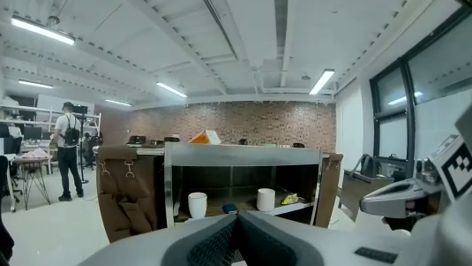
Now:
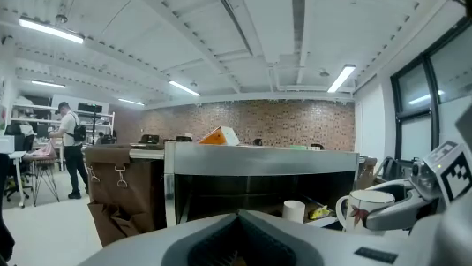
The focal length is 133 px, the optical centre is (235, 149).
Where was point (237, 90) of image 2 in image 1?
[223, 92]
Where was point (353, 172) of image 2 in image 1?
[316, 166]
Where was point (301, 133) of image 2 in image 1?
[284, 132]
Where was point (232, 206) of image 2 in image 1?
[218, 197]
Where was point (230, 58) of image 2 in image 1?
[217, 62]
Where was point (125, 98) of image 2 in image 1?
[112, 99]
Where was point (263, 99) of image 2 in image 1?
[248, 100]
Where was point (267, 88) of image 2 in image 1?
[252, 90]
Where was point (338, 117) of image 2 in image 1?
[320, 118]
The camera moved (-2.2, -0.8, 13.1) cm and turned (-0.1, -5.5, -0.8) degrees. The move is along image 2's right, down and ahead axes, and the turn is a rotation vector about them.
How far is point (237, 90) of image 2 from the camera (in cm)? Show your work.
In image 1: (223, 92)
Lens distortion: small
Without the rotation = (223, 92) rotated by (0.1, 5.5, 0.8) degrees = (237, 92)
Shift in y = 92 - 90 = 2 px, too small to triangulate
Estimated depth ≈ 384.5 cm
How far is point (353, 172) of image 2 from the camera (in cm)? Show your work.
In image 1: (316, 166)
Lens distortion: too large to triangulate
Estimated depth ≈ 48.4 cm
